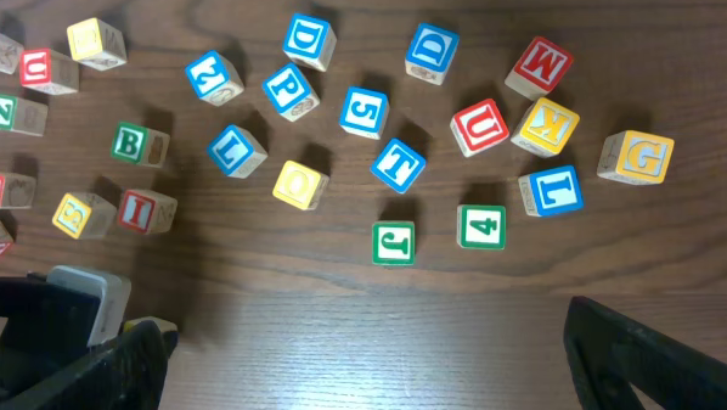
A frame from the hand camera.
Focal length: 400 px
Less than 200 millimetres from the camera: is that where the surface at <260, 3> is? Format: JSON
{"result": false}

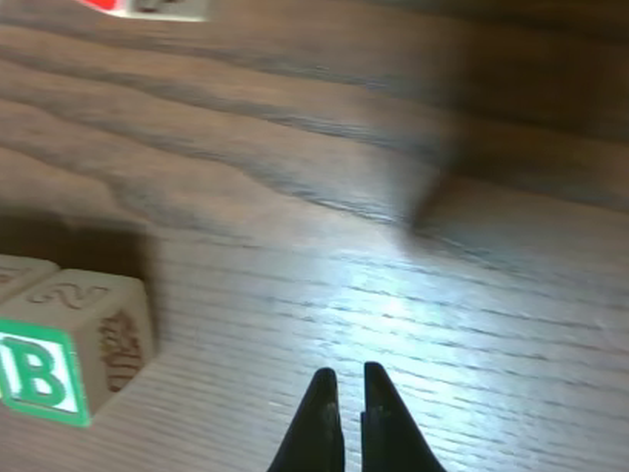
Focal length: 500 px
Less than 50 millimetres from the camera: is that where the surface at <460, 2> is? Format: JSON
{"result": false}

